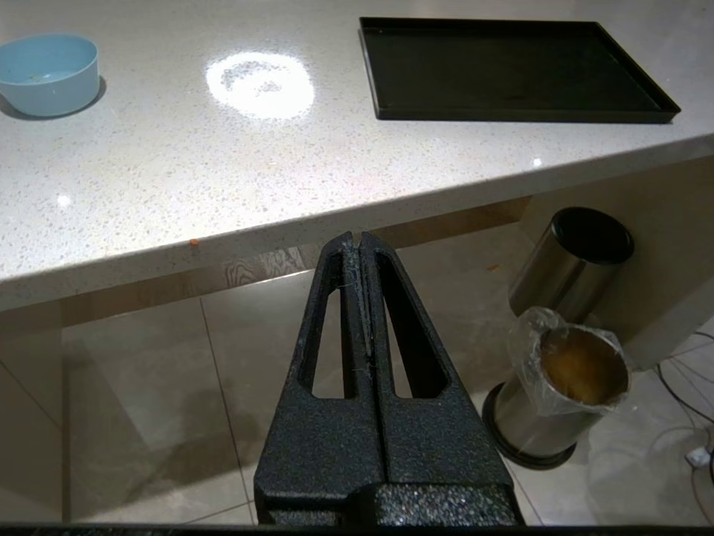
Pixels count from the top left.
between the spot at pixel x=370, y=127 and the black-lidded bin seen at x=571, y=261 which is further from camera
The black-lidded bin seen at x=571, y=261.
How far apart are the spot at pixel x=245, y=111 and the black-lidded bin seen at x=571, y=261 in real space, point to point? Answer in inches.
Roughly 39.6 inches.
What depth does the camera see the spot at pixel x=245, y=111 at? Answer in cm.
Roughly 55.6 centimeters.
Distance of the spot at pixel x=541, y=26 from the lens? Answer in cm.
Roughly 74.5 centimeters.
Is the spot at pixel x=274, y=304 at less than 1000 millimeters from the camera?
No.
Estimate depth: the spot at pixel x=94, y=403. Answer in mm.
Roughly 1180 millimeters.
